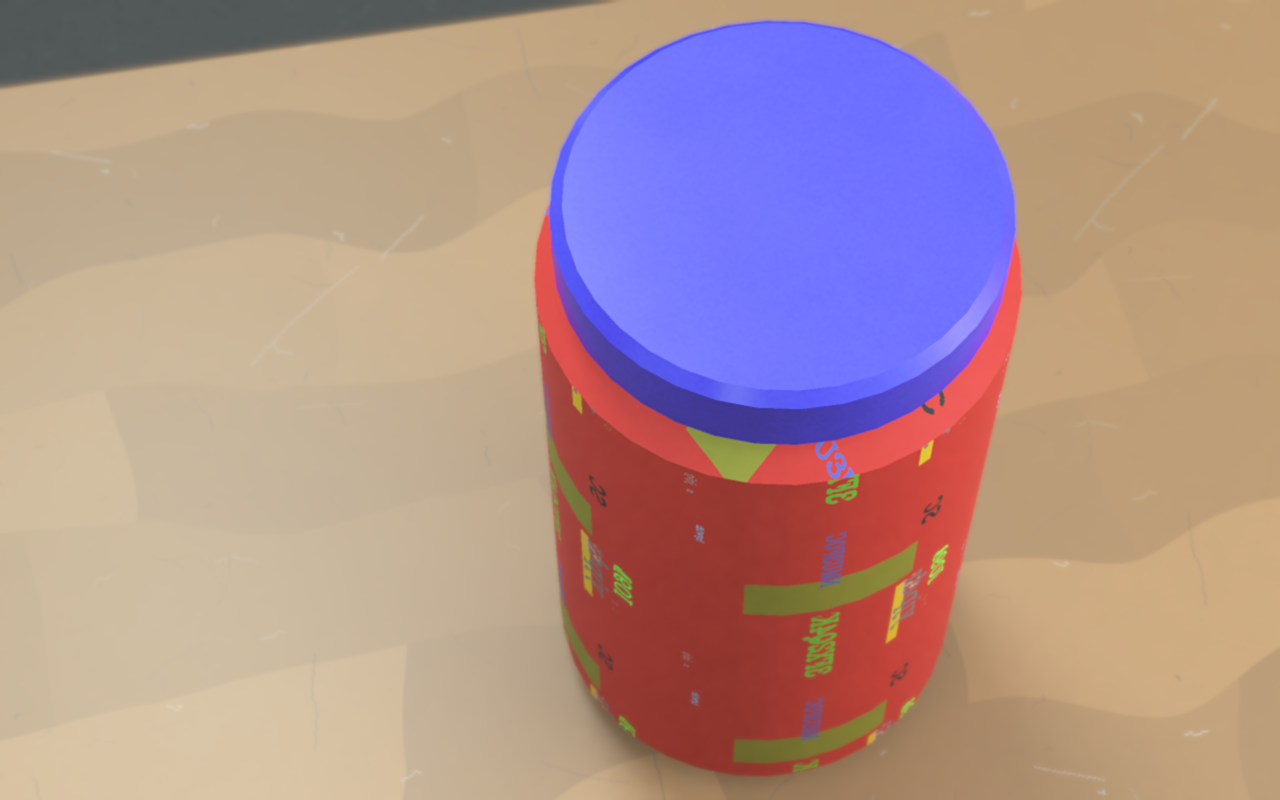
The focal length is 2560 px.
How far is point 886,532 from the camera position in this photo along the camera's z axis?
413mm

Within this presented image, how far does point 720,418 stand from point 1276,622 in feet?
0.604

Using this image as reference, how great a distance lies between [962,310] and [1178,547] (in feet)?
0.535

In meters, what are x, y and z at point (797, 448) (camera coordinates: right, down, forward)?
(0.024, 0.007, 0.388)

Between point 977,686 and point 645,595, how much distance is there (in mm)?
100

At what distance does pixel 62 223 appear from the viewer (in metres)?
0.567

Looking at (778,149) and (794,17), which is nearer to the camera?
(778,149)

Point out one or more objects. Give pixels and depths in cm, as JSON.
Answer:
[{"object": "jar", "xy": [770, 385], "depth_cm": 37.5}]

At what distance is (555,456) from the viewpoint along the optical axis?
0.437 metres

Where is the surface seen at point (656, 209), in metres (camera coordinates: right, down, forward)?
(0.003, -0.029, 0.391)

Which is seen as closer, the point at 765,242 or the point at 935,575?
the point at 765,242

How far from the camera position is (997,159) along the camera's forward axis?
1.296 feet

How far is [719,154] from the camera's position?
0.396 meters

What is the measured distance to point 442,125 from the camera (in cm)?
57.9

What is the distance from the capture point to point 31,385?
1.793ft

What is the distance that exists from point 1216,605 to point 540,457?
0.466ft

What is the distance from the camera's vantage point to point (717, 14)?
59.4 centimetres

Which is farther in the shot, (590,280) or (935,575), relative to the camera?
(935,575)
